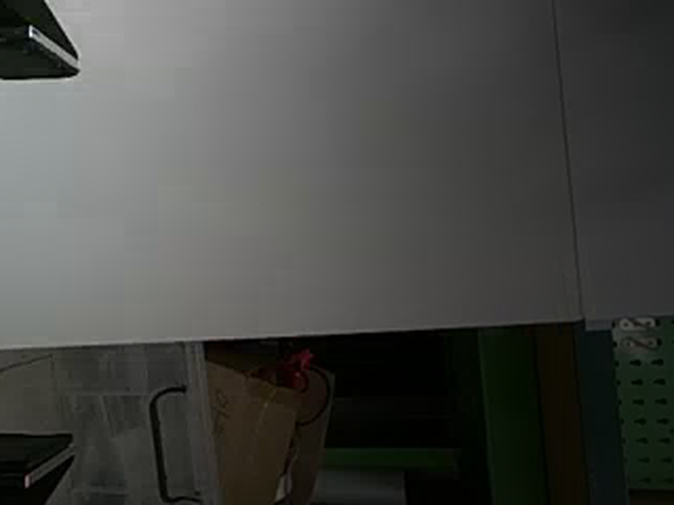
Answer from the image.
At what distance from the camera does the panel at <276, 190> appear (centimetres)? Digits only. 42.5
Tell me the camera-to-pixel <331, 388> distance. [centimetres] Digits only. 88.9
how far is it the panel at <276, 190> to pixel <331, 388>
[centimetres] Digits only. 56.7
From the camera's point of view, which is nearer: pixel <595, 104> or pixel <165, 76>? pixel <595, 104>
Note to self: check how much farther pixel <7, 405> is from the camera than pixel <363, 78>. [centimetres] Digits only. 27.4
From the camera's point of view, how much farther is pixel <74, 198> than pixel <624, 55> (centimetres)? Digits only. 7.9
